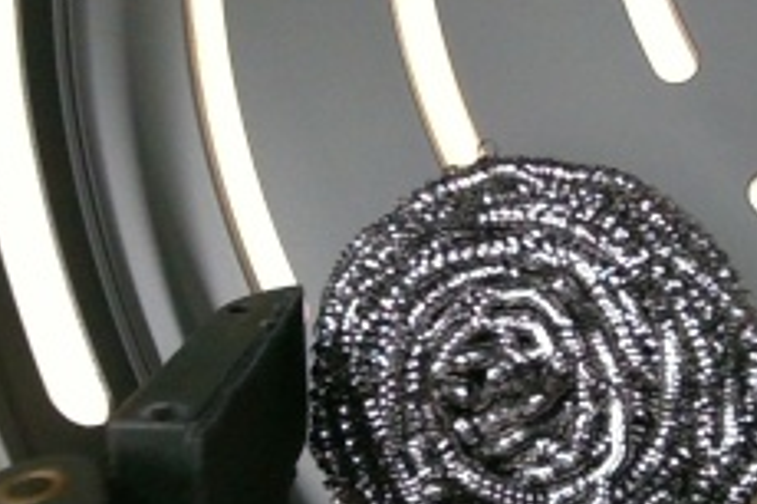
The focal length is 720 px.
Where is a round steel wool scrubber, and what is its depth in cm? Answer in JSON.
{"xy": [538, 387], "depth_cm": 7.3}
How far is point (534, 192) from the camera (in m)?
0.076
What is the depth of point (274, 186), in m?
0.130
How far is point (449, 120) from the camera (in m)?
0.127
